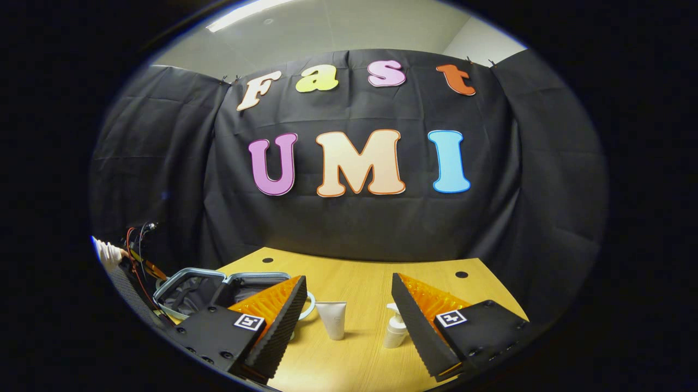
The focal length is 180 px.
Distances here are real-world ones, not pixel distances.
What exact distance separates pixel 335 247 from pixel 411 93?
1.001 metres

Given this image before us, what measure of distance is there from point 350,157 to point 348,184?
14.1 cm

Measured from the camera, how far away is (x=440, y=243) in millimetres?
701

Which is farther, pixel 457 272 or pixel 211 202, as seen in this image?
pixel 211 202

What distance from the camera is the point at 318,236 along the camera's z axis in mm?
800

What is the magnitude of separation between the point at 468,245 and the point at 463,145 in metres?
0.550

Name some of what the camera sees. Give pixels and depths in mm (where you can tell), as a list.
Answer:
- white tube (332, 319): 270 mm
- open suitcase (188, 288)
- white pump bottle (395, 326): 241 mm

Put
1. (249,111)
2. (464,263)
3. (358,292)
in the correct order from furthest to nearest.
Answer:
(249,111), (464,263), (358,292)

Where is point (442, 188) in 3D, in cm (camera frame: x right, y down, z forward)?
(41.0, -6.2, 67.8)

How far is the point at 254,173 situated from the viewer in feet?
2.590

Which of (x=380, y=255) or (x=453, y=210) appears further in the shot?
(x=380, y=255)

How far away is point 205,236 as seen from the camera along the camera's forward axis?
799mm

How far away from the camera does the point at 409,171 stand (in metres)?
0.718

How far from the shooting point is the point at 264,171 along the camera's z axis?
2.554 feet

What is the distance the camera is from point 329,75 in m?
0.815

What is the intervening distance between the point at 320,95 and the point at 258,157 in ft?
1.701

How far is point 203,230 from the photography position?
0.789 metres

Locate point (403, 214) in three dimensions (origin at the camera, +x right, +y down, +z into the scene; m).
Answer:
(0.237, 0.067, 0.719)
